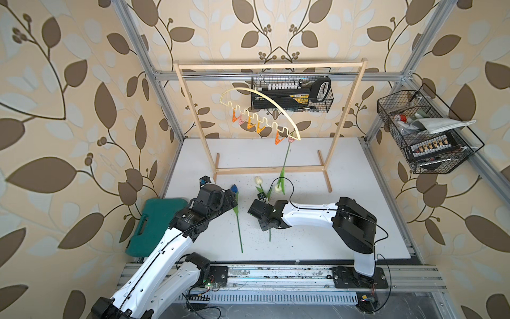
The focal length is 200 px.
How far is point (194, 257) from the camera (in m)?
0.677
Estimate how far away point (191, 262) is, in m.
0.652
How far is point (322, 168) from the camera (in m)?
1.053
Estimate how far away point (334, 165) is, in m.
1.102
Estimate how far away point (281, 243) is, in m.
0.840
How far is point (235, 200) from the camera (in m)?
0.707
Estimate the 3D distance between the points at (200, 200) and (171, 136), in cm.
73.4
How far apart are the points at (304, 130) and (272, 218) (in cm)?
72.0
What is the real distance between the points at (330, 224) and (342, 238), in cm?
4.2
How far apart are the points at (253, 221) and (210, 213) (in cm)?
35.3
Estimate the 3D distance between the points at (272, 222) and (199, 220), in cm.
23.5
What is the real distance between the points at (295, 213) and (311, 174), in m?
0.506
